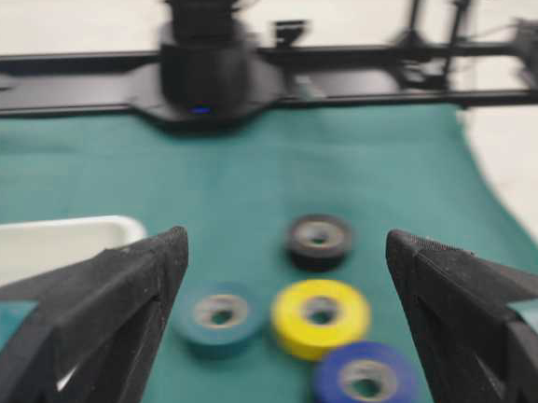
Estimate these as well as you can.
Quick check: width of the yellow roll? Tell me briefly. Something like 3.2 inches.
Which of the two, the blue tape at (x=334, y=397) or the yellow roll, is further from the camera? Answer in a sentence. It's the yellow roll.
